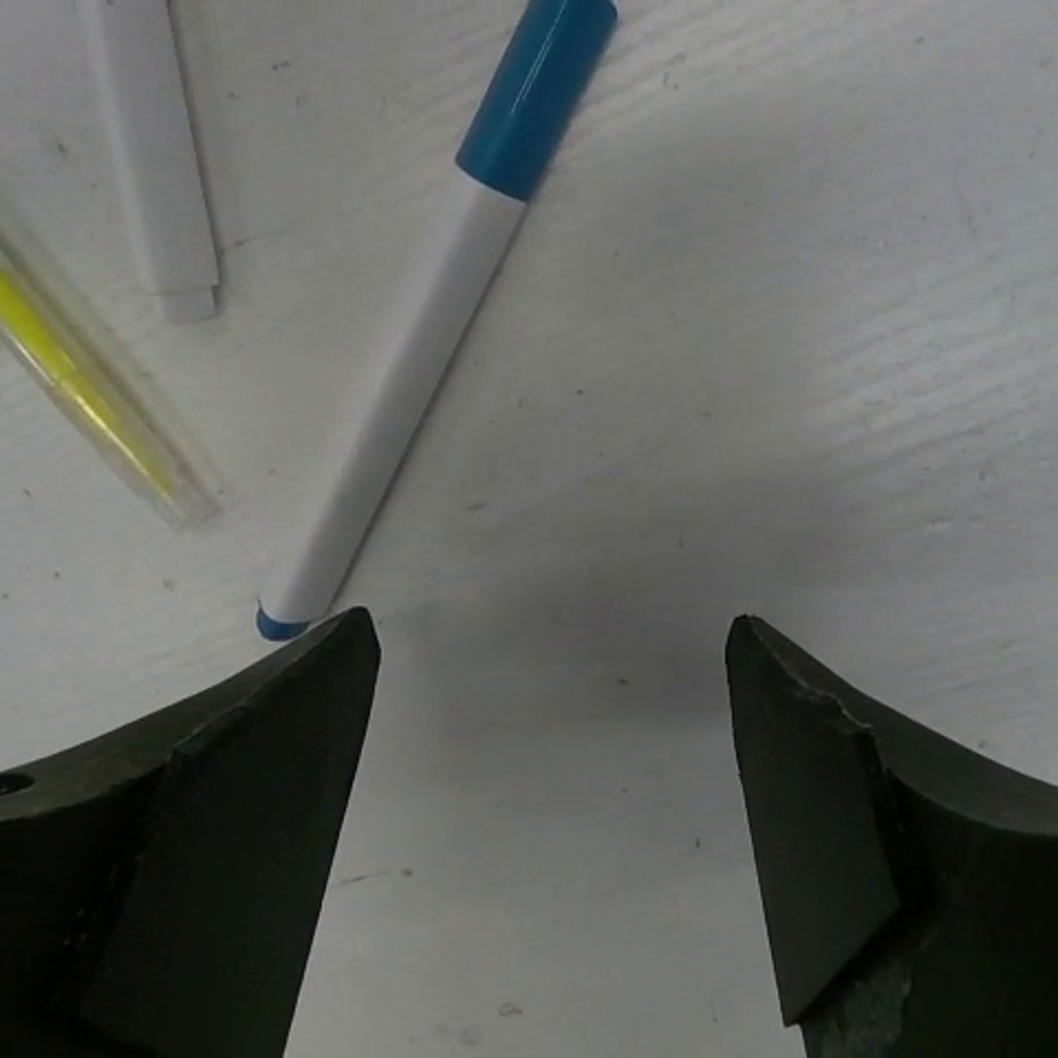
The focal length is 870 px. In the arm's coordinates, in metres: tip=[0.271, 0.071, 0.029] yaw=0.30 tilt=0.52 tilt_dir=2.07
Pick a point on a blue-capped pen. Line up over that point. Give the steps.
Blue-capped pen: pixel (558, 42)
Going straight down, the gripper lands at: (564, 595)
Offset right in the image ≈ 0.001 m
Offset up in the image ≈ 0.092 m
Image right, in the arm's axes = (cos(yaw), sin(yaw)) = (cos(0.30), sin(0.30)) = (0.955, 0.296)
Image up, in the arm's axes = (-sin(yaw), cos(yaw)) = (-0.296, 0.955)
Move = offset right × image right + offset up × image up = 0.001 × (0.955, 0.296) + 0.092 × (-0.296, 0.955) = (-0.026, 0.088) m
Goal = tip + move = (0.271, 0.071) + (-0.026, 0.088) = (0.245, 0.159) m
Length of the move = √((-0.026)² + 0.088²) = 0.092 m
Lined up to begin with (within 0.02 m)? 0.092 ≥ 0.02, so no
